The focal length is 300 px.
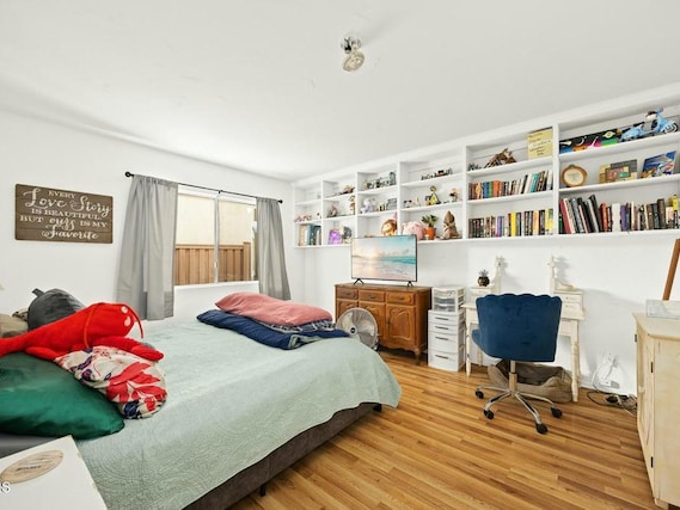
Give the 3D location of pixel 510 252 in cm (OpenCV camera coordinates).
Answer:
(180, -2, 313)

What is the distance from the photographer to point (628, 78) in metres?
2.10

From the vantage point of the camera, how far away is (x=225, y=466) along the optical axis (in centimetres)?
125

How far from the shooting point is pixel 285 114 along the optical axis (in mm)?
2611

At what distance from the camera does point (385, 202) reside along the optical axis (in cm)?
408

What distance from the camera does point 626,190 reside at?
2.54 meters

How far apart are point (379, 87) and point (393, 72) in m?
0.20

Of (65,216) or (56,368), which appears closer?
(56,368)

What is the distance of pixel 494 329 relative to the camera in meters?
2.23

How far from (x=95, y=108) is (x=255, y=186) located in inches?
82.2

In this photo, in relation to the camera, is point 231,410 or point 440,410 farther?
point 440,410

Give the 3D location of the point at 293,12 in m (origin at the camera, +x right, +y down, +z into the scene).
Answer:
(-0.24, -1.24, 1.53)

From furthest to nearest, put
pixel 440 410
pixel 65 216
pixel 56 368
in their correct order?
pixel 65 216 > pixel 440 410 > pixel 56 368

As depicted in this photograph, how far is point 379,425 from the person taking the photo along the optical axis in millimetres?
2136

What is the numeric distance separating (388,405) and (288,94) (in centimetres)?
247

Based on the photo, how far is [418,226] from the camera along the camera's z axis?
3.60 m

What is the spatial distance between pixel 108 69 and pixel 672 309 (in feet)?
12.2

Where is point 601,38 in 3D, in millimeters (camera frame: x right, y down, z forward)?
(1512, -1247, 1717)

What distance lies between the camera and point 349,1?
1468 millimetres

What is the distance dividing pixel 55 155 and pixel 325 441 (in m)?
3.43

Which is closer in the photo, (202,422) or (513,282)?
(202,422)

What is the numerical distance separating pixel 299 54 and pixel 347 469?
2.47m

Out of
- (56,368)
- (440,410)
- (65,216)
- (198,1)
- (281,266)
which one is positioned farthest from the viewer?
(281,266)
